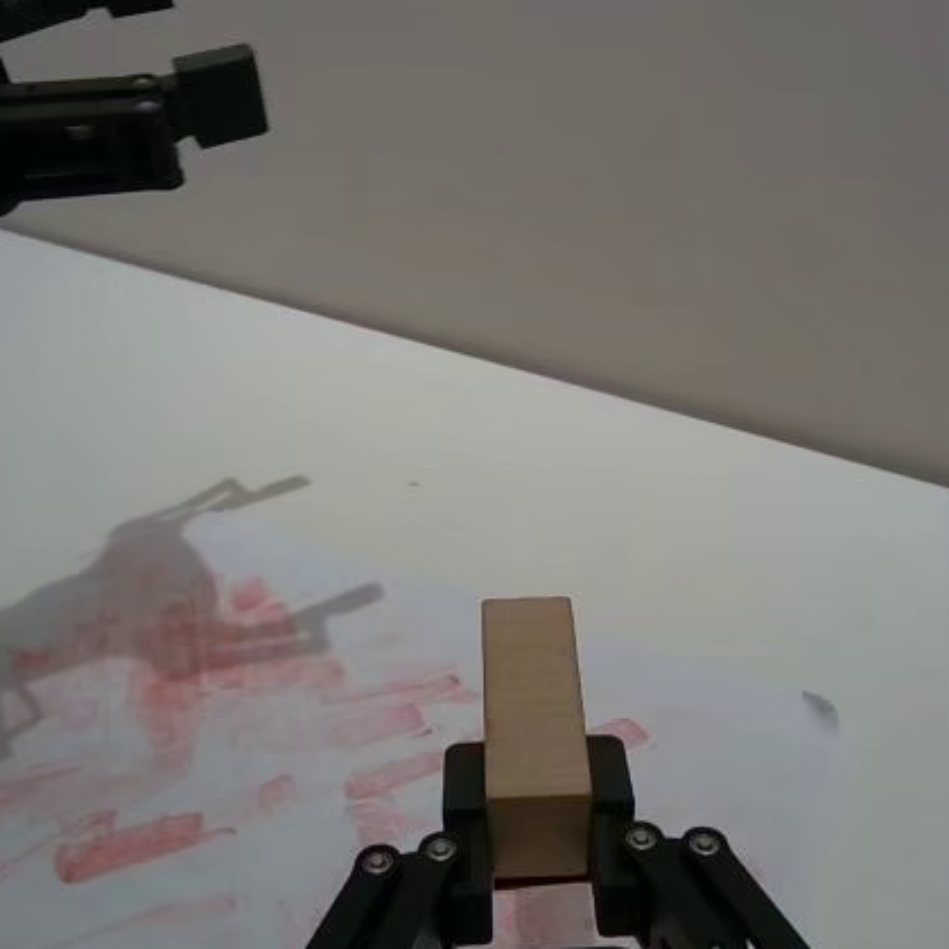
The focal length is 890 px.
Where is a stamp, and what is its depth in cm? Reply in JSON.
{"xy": [536, 721], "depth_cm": 16.3}
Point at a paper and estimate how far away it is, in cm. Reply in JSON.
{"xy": [129, 785], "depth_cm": 29.2}
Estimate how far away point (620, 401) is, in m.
0.450
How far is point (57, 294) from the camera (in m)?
0.556
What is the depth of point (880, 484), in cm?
39.0
